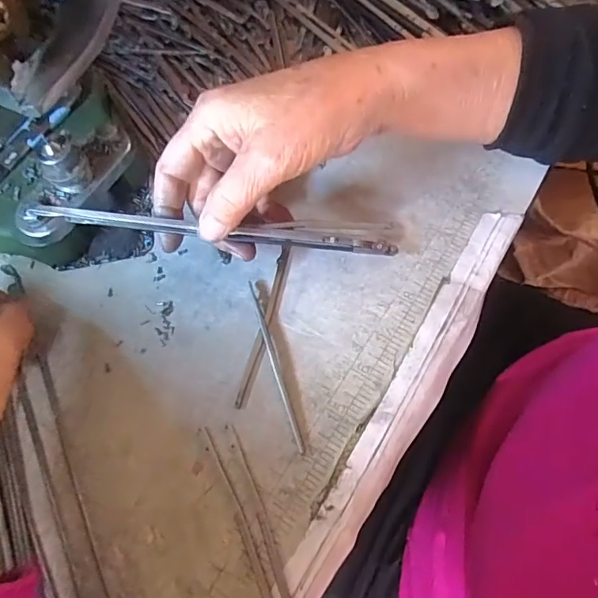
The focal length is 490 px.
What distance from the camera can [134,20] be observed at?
1.152 feet

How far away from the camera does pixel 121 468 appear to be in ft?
0.820

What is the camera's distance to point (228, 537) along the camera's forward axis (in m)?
0.236

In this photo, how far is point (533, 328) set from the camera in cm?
42.5

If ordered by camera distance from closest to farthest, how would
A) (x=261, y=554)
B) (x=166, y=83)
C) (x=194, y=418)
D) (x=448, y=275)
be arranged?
(x=261, y=554), (x=194, y=418), (x=448, y=275), (x=166, y=83)

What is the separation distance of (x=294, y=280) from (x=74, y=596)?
19.0 cm

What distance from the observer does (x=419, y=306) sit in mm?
276

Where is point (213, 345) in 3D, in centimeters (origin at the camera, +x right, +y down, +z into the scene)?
(-4.7, 2.6, 27.1)

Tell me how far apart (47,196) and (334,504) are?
0.726 feet

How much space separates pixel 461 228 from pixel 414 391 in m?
0.106

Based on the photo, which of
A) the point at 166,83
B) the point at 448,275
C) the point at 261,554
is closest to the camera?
the point at 261,554

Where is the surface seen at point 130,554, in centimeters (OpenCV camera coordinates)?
(-8.1, 12.2, 23.4)

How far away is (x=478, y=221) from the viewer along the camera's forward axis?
29.6 centimetres

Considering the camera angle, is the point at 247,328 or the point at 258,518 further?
the point at 247,328

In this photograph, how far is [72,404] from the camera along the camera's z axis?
26.3 centimetres

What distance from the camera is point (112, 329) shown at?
27.5 centimetres

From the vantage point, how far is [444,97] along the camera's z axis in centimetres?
24.7

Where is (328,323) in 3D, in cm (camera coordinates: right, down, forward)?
(1.7, 1.4, 27.4)

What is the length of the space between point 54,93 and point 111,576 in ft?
0.748

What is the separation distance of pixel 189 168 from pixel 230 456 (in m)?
0.148

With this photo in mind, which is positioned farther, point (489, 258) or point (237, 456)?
point (489, 258)

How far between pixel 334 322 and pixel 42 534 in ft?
0.592

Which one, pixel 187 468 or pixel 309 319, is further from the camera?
pixel 309 319
